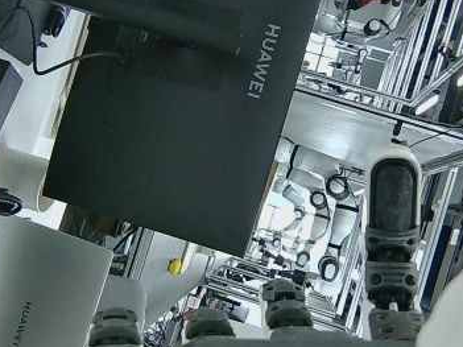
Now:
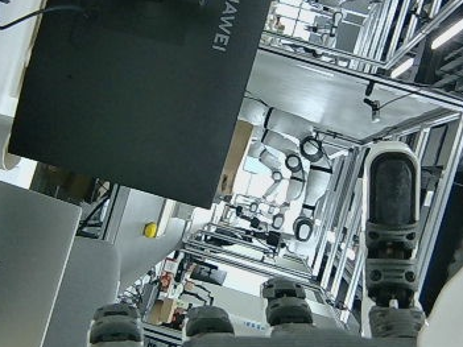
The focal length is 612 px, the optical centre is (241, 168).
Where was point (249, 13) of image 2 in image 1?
[284, 61]
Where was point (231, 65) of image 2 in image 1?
[265, 111]
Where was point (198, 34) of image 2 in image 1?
[233, 81]
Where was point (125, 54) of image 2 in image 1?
[161, 100]
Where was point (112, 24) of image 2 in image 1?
[148, 70]
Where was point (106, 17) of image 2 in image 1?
[142, 63]
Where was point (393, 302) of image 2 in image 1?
on the gripper
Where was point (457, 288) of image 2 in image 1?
on the gripper
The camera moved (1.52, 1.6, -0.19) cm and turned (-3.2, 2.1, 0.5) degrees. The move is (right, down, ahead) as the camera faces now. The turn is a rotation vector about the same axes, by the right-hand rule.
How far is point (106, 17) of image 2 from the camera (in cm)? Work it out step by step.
In image 1: (142, 63)
Lens distortion: small
Without the rotation = (142, 63) rotated by (3.2, -2.1, -0.5) degrees = (116, 28)
Parallax in y = 28 − 17 = 11 px
Pixels from centre = 28 − 168 = -140 px
Depth = (focal length × move down − pixels from centre × move ahead) ÷ parallax = (612 × 1.6 − (-140) × (-0.19)) ÷ 11 = (979.2 − 26.6) ÷ 11 = 952.6 ÷ 11 = 86.6 cm
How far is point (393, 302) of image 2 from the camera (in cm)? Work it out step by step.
In image 1: it moves with the camera, so can't triangulate
Depth by eye ≈ 19.6 cm
